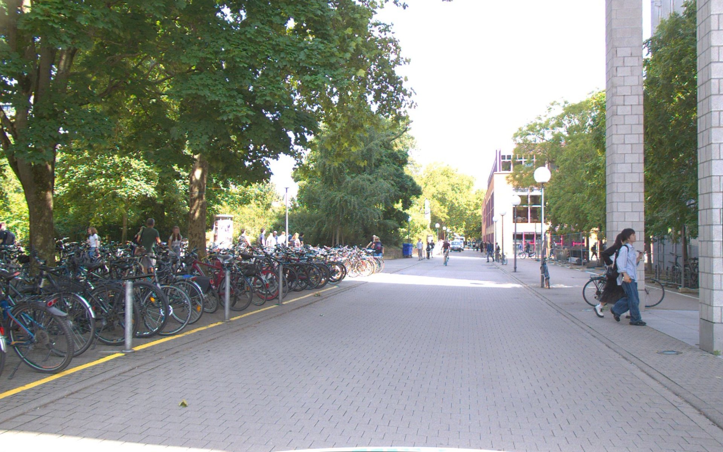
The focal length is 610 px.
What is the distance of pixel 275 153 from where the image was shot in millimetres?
12027

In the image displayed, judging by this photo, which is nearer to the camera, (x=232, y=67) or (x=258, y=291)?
(x=232, y=67)

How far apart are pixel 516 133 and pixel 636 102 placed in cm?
3877

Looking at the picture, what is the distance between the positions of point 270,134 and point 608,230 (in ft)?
26.5

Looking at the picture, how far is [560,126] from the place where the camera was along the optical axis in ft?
195

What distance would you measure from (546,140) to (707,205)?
43181 millimetres

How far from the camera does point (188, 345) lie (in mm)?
7944

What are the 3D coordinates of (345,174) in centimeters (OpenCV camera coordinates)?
(-163, -333, 4471)

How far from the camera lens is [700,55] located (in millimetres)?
8274

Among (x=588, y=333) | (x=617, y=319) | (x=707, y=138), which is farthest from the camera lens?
(x=617, y=319)

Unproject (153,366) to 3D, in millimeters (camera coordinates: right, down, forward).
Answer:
(-2373, 1525, 6742)

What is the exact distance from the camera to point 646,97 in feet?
53.6

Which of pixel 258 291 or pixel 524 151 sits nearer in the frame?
pixel 258 291

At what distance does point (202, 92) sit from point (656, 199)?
14.2 meters

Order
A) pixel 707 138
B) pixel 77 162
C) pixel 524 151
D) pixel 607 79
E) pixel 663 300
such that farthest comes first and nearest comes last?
pixel 524 151 → pixel 77 162 → pixel 663 300 → pixel 607 79 → pixel 707 138

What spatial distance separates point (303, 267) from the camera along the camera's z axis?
647 inches

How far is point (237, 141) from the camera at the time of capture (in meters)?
11.9

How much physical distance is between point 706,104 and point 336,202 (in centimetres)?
3569

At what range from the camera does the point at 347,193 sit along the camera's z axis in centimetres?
4226

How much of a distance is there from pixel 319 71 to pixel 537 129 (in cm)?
4539

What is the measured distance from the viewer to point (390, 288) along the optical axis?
1880cm

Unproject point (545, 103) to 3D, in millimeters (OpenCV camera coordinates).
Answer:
(15315, -9692, 52230)
